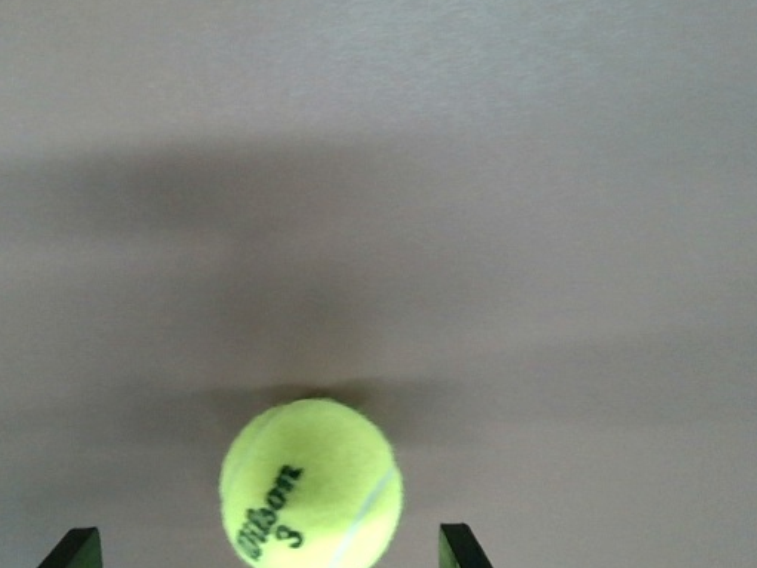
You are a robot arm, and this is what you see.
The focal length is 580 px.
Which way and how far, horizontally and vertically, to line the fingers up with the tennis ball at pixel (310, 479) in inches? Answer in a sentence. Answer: Go 0.5 inches to the right and 0.3 inches up.
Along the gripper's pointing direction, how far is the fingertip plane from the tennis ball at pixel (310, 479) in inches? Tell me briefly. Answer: 1.0 inches or so.
